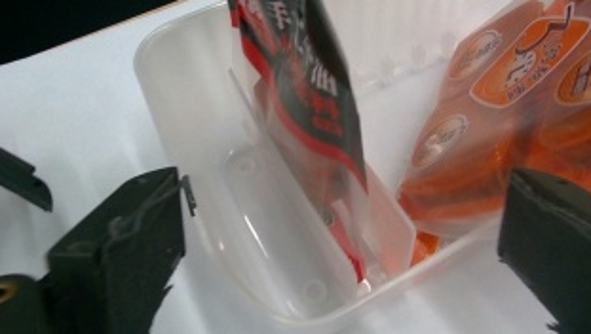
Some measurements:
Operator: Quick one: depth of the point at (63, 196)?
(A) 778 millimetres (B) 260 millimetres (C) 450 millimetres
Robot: B
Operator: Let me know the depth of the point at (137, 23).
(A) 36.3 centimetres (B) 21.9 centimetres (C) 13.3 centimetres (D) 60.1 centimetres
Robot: A
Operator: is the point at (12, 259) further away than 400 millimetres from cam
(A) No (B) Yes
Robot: A
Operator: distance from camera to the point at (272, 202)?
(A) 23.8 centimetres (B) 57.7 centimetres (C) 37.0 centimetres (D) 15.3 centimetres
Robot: A
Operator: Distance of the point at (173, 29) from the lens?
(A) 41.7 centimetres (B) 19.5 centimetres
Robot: B
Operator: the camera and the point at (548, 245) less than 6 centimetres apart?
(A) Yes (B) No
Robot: B
